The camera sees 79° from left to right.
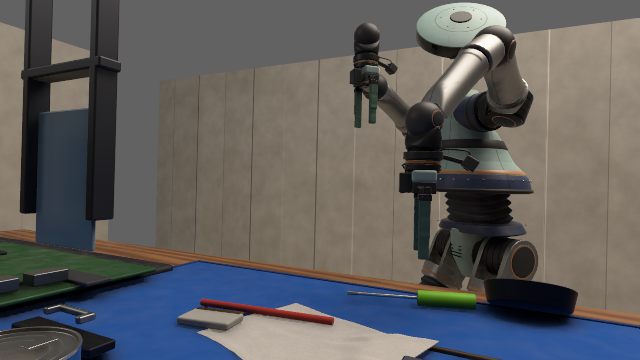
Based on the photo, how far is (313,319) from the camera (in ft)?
2.015

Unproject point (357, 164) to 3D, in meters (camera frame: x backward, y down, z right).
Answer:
(-2.810, -0.111, 0.269)

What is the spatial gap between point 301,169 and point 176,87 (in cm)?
154.0

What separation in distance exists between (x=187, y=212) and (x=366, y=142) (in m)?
1.793

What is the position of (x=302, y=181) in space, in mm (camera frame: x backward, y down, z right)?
(-3010, 12, -134)

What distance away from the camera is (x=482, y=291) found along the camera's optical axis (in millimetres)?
1145

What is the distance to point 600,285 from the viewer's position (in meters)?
2.158

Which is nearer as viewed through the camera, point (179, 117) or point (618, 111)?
point (618, 111)

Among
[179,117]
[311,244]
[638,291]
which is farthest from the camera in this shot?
[179,117]

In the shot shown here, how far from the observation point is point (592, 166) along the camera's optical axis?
2.183 m

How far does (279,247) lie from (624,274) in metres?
2.193

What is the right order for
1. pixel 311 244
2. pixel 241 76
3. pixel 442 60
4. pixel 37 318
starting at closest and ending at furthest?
pixel 37 318 < pixel 442 60 < pixel 311 244 < pixel 241 76

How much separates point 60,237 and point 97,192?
10.2cm

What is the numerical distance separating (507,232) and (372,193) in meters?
1.592

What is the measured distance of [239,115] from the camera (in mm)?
3291

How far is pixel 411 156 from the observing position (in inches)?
26.75

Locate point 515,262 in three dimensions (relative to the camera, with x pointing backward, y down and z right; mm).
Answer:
(-1143, 241, 571)

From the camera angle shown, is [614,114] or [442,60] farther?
[442,60]

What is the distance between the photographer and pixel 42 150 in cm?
53.4

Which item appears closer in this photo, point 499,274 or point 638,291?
point 499,274

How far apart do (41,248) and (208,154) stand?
7.993ft

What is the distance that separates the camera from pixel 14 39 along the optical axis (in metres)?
2.455

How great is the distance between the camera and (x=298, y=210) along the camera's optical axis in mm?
3022
